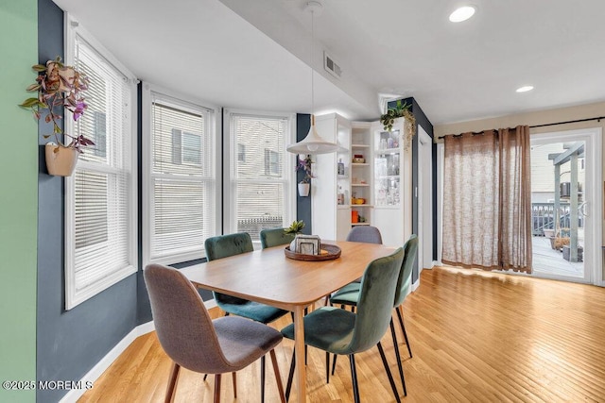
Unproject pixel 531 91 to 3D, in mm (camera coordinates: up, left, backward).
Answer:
(1375, -2851, -3600)

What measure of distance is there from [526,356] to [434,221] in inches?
123

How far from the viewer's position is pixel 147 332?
2.66m

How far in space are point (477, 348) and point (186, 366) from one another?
90.0 inches

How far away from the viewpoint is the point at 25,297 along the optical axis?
141 cm

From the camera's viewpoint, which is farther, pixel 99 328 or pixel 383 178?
pixel 383 178

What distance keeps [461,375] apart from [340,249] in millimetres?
1179

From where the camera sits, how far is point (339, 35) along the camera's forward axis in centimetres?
242

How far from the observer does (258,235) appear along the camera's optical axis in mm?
3738

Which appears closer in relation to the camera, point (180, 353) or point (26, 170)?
point (180, 353)

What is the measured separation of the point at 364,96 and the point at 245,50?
1.73 meters

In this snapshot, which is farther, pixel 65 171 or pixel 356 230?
pixel 356 230

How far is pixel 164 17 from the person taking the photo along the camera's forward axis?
1.72 metres

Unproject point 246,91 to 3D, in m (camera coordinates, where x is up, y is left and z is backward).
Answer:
(1.13, 0.57, -2.95)

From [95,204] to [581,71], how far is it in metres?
4.76

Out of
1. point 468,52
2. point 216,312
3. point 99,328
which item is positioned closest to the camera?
point 99,328

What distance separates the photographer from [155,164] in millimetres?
2814

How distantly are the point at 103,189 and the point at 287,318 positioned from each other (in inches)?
80.3

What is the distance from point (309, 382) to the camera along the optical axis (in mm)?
1910

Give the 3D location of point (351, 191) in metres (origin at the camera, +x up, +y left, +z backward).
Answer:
(0.14, -0.66, -3.95)

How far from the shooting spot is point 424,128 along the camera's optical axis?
14.9 feet

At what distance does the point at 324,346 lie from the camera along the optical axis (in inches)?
55.6

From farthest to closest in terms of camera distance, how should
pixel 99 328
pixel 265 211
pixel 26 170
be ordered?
pixel 265 211, pixel 99 328, pixel 26 170
